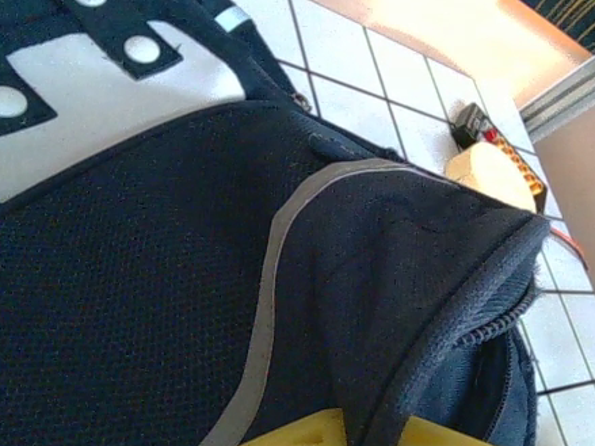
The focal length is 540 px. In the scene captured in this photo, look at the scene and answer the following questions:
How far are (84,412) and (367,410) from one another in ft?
0.32

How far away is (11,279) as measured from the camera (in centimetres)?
15.7

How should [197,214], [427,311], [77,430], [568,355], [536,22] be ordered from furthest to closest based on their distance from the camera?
[536,22], [568,355], [197,214], [77,430], [427,311]

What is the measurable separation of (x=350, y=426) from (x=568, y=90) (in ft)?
2.54

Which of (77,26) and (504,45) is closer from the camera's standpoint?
(77,26)

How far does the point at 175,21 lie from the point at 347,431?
0.806 ft

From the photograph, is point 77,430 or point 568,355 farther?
point 568,355

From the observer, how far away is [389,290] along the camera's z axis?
8.4cm

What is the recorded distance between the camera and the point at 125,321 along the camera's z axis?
163 millimetres

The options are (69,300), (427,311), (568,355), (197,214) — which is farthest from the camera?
(568,355)

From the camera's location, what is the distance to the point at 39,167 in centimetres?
20.4

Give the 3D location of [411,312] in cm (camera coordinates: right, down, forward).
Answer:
(1.6, 1.3, 7.6)

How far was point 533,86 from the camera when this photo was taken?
0.73 metres

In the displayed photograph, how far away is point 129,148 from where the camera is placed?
21.7 centimetres

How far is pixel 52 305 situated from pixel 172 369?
0.126 feet

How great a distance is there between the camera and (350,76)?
20.02 inches

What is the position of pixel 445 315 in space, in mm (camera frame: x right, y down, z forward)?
(21, 13, 75)

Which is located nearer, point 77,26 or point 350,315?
point 350,315

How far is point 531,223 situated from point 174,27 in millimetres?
232

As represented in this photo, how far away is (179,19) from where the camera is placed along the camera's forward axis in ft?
0.91

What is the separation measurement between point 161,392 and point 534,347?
0.43 metres

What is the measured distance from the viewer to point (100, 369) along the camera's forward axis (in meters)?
0.15

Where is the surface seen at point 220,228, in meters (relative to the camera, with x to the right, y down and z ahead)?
(-0.028, 0.002, 0.203)
